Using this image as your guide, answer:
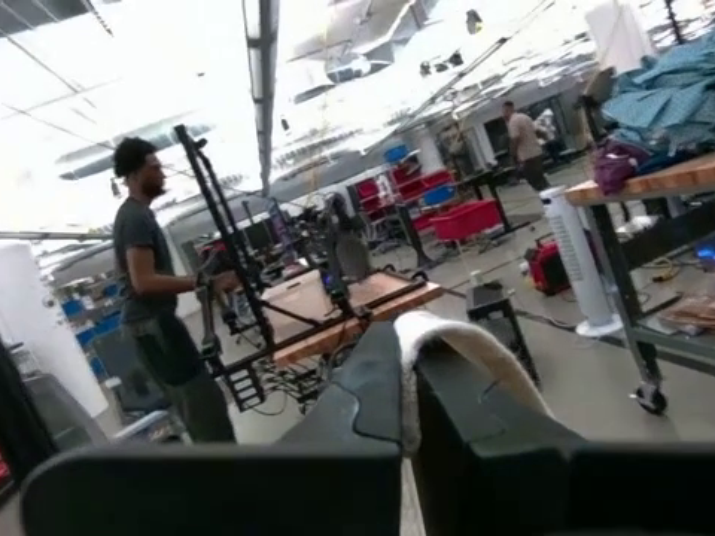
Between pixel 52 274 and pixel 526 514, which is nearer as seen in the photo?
pixel 526 514

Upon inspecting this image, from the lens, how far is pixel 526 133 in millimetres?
5217

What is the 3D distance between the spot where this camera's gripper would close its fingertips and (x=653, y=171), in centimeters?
181.5

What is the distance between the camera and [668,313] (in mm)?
1825

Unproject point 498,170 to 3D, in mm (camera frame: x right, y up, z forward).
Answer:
(1636, 1137, 5637)

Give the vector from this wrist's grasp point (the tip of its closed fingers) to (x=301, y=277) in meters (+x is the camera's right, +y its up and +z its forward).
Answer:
(-0.292, -0.030, 2.347)

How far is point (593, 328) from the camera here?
3.022 metres

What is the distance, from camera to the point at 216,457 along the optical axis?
35 mm

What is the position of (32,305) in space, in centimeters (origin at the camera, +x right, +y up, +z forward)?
(-297.3, -34.6, 434.7)

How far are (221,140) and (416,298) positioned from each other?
3794 mm

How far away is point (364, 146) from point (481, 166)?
139.4 cm

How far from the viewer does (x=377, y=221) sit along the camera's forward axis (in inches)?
225.37

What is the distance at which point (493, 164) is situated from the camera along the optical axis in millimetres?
5638

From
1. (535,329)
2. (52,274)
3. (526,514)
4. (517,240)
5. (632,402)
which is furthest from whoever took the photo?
(517,240)

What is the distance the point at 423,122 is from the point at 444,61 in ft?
2.310

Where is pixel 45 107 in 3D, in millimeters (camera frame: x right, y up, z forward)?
(-2518, 1293, 3827)

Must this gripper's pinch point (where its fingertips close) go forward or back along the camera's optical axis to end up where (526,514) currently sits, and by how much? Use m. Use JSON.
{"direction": "back", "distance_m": 0.062}

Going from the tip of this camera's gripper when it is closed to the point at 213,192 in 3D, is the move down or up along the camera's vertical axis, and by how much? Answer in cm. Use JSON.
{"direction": "up", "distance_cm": 36.8}

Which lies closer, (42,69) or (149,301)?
(149,301)

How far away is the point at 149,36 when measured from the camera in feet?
11.269

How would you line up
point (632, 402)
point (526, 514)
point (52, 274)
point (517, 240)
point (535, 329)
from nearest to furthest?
point (526, 514) → point (632, 402) → point (535, 329) → point (52, 274) → point (517, 240)

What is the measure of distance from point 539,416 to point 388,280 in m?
2.532

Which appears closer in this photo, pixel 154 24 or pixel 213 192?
pixel 213 192

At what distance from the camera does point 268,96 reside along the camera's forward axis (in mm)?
3726

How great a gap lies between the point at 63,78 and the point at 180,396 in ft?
8.783

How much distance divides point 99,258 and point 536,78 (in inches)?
205.30

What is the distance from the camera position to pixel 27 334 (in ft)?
14.020
